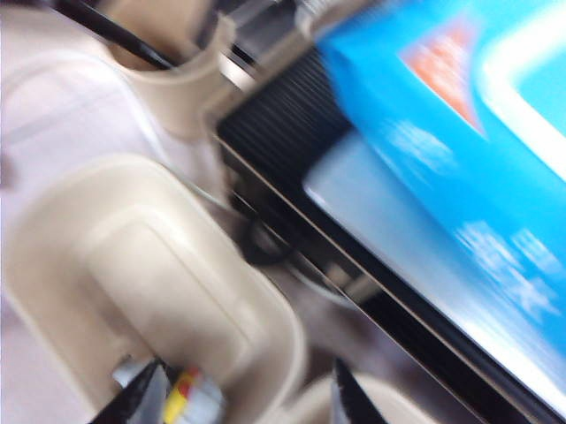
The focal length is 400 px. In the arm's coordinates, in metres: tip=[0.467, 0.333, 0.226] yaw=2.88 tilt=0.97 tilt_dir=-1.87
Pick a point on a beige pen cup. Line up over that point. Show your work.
Beige pen cup: at (175, 94)
Spot straight below the gripper: (262, 379)
Offset right in the image ≈ -0.059 m
Offset up in the image ≈ 0.158 m
Image right, in the arm's axes = (cos(yaw), sin(yaw)) = (cos(2.88), sin(2.88)) = (-0.966, 0.259)
Image up, in the arm's axes = (-sin(yaw), cos(yaw)) = (-0.259, -0.966)
Move = offset right * image right + offset up * image up = -0.059 * (-0.966, 0.259) + 0.158 * (-0.259, -0.966) = (0.016, -0.168) m
Target = tip + move = (0.467, 0.333) + (0.016, -0.168) = (0.483, 0.165) m
Distance to move = sqrt(0.016^2 + (-0.168)^2) = 0.169 m
Lined up before the move (within 0.02 m)? 0.169 >= 0.02, so no
